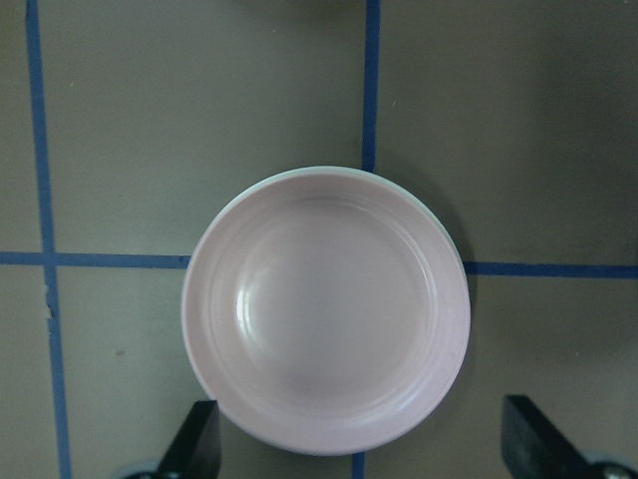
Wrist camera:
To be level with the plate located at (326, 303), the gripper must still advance 20.8 cm.
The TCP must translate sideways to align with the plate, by 0.9 cm left.
